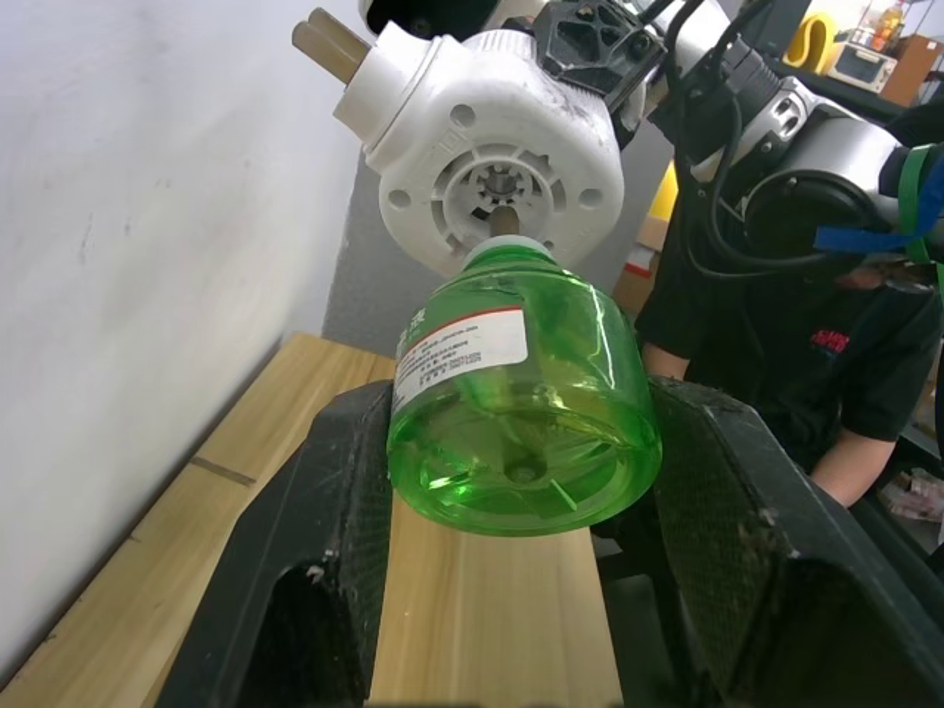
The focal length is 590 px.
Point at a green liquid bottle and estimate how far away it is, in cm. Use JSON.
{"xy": [522, 427], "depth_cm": 8.1}
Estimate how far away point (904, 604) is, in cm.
5.4
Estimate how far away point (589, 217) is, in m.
0.145
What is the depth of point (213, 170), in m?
0.332
